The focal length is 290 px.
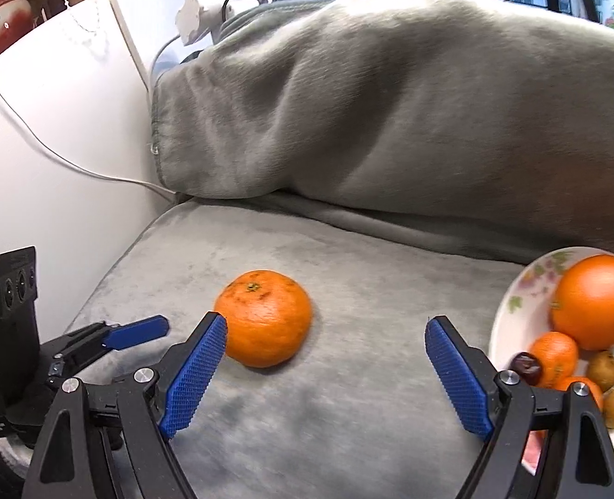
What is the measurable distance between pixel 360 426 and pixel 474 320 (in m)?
0.110

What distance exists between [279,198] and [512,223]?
0.243 m

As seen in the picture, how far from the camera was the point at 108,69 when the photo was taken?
27.6cm

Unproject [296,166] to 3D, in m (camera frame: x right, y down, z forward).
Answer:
(-0.010, -0.076, 0.255)

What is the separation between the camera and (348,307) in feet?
0.723

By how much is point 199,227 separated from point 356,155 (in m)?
0.236

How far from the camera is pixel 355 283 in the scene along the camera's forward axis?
0.233m

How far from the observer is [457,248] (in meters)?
0.221

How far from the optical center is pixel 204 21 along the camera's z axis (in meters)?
0.208

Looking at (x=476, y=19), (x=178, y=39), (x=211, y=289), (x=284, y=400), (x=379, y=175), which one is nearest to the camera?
(x=476, y=19)

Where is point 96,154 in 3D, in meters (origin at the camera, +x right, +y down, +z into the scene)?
(-0.309, -0.134, 0.313)

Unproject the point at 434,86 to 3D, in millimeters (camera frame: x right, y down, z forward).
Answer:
(77, -101, 142)

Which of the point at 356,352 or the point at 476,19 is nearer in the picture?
the point at 476,19

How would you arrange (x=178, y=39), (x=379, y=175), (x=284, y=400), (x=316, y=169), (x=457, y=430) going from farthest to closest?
(x=178, y=39), (x=316, y=169), (x=379, y=175), (x=284, y=400), (x=457, y=430)

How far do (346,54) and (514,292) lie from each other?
195 mm

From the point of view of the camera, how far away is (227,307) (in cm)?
18.9

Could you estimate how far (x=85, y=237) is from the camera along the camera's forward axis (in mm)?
331

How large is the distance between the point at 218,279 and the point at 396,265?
6.93 inches

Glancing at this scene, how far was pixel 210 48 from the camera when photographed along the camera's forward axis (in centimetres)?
20.7

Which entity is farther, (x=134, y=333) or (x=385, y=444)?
(x=134, y=333)

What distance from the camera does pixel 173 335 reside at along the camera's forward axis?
25.1 cm

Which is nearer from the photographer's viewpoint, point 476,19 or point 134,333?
point 476,19

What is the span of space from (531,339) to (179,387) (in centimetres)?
20.1
